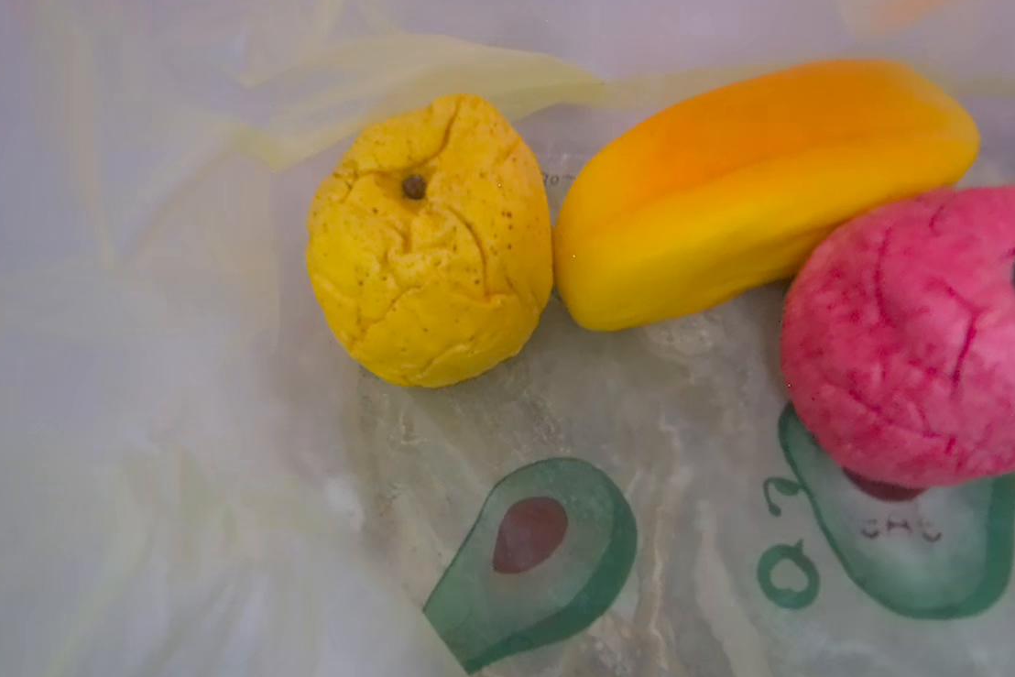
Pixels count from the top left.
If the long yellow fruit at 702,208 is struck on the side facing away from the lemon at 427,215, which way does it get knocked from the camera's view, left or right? left
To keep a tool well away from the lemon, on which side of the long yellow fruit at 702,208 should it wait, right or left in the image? right
